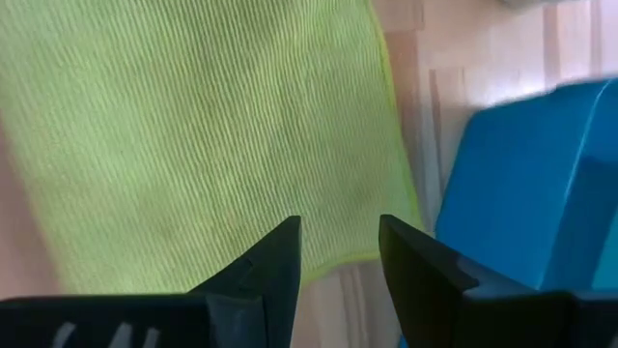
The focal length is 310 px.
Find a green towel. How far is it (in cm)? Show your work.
Position in the image: (200, 114)
Endpoints: (13, 146), (402, 146)
Span in the image = 402 - 13 = 389 px
True span ≈ 16.7 cm
Depth = focal length · true span / span in the image = 310 · 16.7 / 389 = 13.3 cm
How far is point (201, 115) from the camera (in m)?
0.13
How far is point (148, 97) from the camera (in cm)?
12.6
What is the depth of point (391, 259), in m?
0.09
